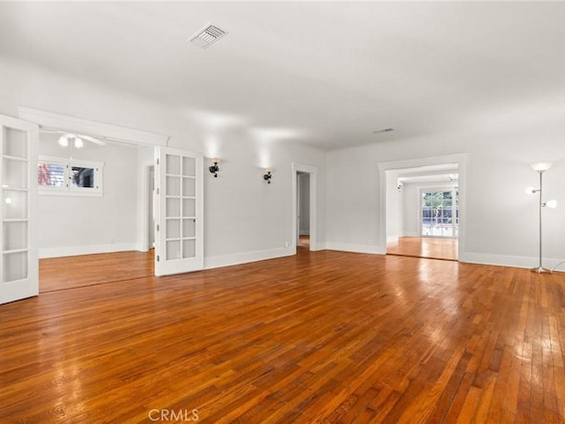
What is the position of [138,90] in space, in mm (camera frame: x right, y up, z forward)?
(-2077, 1758, 4215)

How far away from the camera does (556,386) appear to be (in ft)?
6.21

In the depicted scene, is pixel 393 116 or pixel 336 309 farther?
pixel 393 116

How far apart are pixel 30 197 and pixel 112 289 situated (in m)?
1.56

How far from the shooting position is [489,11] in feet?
8.75

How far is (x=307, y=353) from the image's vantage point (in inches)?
89.1

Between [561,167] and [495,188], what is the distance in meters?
1.01

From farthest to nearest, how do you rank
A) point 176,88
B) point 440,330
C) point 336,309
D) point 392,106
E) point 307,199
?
point 307,199, point 392,106, point 176,88, point 336,309, point 440,330

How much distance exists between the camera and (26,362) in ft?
6.77

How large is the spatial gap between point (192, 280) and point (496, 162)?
20.7ft

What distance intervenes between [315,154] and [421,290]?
507 cm

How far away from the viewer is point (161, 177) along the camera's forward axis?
4.90 meters

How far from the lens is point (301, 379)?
1.91 meters

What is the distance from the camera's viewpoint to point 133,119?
4597 millimetres

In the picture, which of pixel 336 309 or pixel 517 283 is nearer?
pixel 336 309

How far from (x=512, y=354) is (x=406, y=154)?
5777 millimetres

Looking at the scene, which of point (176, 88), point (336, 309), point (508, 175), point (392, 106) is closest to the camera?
point (336, 309)

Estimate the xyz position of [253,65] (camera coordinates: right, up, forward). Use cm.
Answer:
(-35, 175, 352)

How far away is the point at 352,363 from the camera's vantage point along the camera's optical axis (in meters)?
2.12

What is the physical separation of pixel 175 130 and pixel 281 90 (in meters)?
2.12

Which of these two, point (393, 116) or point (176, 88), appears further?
point (393, 116)

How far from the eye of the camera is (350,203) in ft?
27.3

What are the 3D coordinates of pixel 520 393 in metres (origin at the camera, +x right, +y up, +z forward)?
(1.40, -1.07, 1.81)
